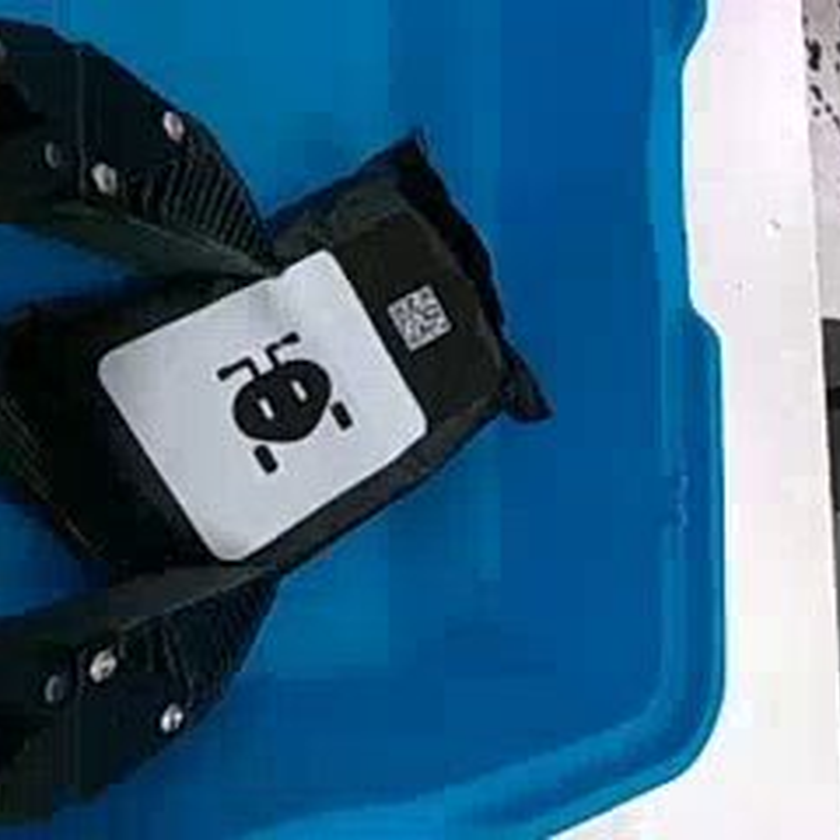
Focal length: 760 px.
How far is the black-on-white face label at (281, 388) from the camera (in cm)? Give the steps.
Real size: about 5.8 cm
Edges: (160, 467), (374, 328)
Apparent size = sqrt((374 - 160)^2 + (467 - 328)^2) = 255 px
Depth = focal length * real size / apparent size = 760 * 5.8 / 255 = 17.3 cm
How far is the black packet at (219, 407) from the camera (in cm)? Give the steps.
Real size: about 12.1 cm
Edges: (17, 490), (494, 296)
Apparent size = sqrt((494 - 17)^2 + (490 - 296)^2) = 515 px
Depth = focal length * real size / apparent size = 760 * 12.1 / 515 = 17.9 cm
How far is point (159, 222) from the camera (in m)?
0.143
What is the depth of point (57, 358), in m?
0.154
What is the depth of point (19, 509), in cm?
17.1
